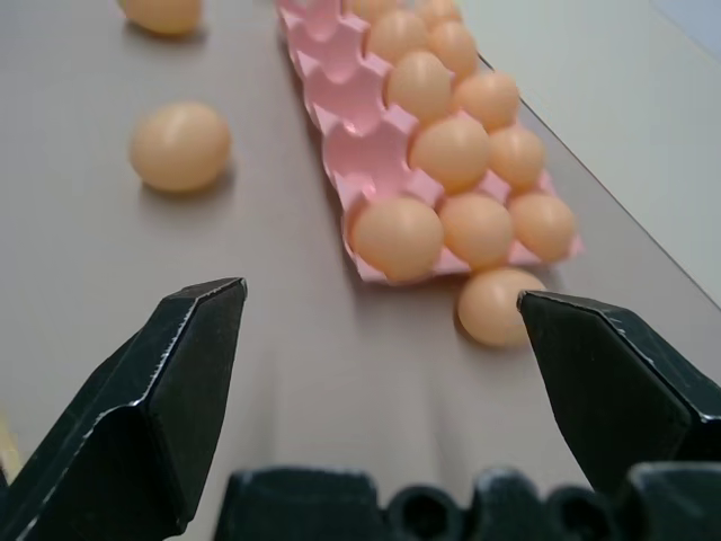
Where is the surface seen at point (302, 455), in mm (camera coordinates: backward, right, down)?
(-177, -21, 74)

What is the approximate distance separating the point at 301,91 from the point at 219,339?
0.26 meters

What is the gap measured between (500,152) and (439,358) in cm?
12.1

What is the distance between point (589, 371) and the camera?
0.08 metres

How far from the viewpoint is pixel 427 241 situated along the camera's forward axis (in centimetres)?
20.0

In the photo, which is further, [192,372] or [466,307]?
[466,307]

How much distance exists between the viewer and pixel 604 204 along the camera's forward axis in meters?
0.32

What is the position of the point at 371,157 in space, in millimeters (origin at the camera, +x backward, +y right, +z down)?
(-247, 9, -62)

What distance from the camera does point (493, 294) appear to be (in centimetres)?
21.1

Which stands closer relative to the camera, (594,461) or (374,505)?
(374,505)

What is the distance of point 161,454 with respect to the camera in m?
0.06

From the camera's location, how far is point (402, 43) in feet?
0.92

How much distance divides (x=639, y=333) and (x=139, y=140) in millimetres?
207

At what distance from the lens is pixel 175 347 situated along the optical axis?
64 mm

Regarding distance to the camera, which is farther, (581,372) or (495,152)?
(495,152)

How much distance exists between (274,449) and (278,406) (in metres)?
0.02

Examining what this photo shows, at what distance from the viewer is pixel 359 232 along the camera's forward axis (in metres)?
0.21

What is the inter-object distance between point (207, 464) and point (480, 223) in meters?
0.17

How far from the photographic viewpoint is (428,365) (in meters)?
0.21

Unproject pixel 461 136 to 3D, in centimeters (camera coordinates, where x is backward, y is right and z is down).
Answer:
(-23.9, 5.7, -7.1)

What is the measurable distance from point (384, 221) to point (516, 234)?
0.250 ft

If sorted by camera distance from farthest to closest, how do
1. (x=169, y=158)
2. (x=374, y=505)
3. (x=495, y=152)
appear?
1. (x=495, y=152)
2. (x=169, y=158)
3. (x=374, y=505)

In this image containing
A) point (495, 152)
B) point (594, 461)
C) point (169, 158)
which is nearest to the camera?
point (594, 461)
